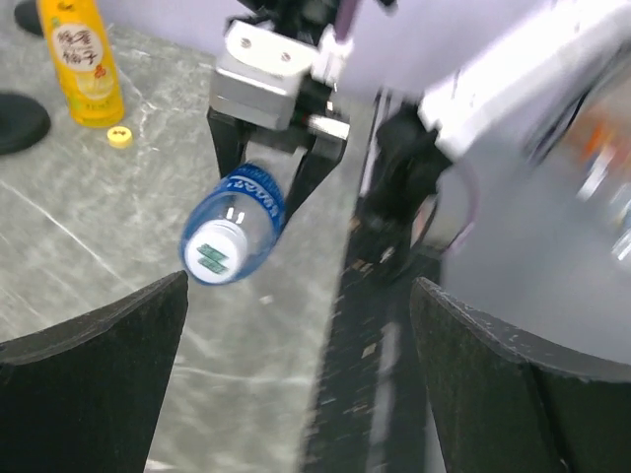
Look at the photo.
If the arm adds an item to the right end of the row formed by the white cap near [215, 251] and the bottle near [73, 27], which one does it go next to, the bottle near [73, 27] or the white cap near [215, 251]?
the white cap

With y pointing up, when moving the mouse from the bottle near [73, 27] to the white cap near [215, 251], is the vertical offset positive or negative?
negative

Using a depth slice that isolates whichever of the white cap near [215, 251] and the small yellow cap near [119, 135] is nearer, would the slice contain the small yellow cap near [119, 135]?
no

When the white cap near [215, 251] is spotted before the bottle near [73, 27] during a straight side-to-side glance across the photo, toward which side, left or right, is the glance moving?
left

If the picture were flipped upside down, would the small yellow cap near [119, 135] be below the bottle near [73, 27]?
no

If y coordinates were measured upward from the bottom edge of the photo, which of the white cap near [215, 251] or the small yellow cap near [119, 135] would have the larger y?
the small yellow cap

